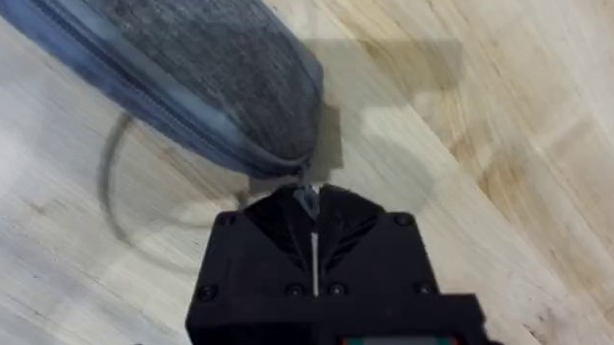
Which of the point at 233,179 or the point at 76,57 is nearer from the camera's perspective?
the point at 76,57

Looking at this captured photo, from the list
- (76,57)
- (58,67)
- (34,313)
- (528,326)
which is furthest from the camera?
(528,326)

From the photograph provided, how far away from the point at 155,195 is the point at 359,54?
15.4 centimetres

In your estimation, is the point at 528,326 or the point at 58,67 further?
the point at 528,326

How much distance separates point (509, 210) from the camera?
26.3 cm

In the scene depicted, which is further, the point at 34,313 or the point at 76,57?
the point at 34,313

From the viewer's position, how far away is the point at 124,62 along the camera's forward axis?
114 millimetres

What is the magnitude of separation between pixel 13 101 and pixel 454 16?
260 millimetres

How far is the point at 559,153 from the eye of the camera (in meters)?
0.25

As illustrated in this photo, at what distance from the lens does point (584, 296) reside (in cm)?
30.0

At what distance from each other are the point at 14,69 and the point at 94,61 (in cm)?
12.4

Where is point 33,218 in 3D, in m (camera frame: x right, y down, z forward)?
(-0.167, 0.028, 0.220)

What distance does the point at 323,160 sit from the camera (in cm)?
23.3

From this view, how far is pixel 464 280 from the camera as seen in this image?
0.910ft

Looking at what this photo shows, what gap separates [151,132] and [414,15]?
0.17m

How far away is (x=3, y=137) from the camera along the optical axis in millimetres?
204

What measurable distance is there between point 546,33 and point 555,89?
0.04m

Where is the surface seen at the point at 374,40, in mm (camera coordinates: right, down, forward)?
(41, -80, 214)

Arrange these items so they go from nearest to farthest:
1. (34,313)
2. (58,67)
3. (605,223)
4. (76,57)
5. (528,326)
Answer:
(76,57)
(58,67)
(34,313)
(605,223)
(528,326)

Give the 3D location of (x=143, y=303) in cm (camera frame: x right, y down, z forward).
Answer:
(-11.3, 9.0, 24.8)

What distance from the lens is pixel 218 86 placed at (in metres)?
0.13

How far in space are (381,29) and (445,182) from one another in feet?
0.37

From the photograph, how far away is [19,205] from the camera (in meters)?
0.22
